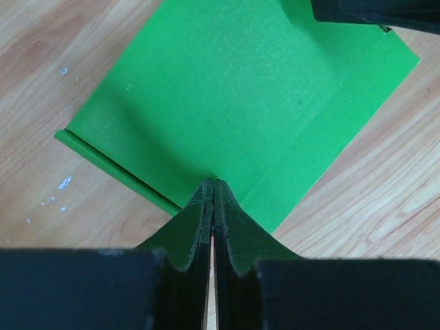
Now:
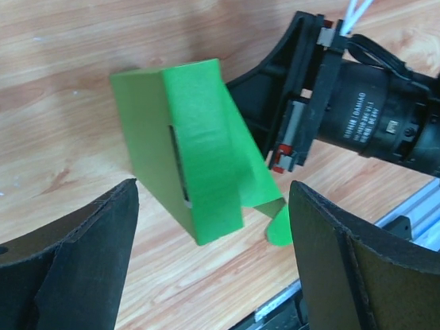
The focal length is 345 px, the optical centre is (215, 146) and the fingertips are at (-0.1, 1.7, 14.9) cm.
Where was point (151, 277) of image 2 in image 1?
[357, 208]
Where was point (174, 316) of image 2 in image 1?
[406, 255]
